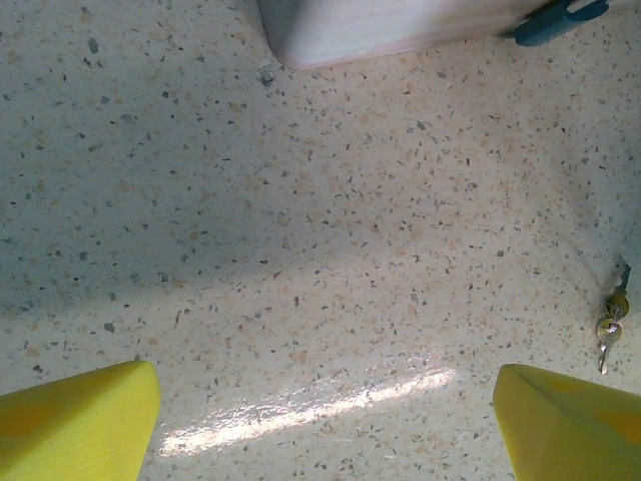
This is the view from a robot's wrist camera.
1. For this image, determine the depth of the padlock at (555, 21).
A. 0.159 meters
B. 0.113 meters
A
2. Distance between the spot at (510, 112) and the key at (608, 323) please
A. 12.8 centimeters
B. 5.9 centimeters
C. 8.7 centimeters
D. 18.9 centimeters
A
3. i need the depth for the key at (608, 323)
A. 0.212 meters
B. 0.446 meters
A
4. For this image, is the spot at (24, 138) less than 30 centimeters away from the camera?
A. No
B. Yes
B
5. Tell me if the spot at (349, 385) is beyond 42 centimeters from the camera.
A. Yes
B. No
B
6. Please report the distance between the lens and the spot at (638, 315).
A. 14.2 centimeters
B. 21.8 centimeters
B
